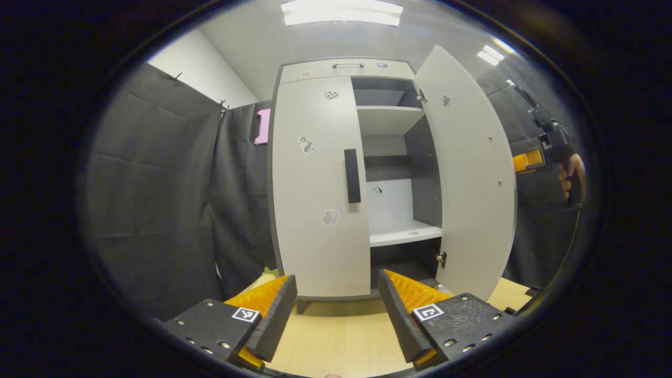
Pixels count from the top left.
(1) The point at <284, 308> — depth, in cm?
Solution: approximately 9.7 centimetres
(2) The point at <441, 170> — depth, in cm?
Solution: approximately 43.6 centimetres
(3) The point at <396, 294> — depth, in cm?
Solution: approximately 9.8 centimetres
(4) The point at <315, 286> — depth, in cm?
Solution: approximately 43.4 centimetres
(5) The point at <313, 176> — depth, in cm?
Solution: approximately 45.3 centimetres
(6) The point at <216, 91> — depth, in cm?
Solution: approximately 138.0 centimetres
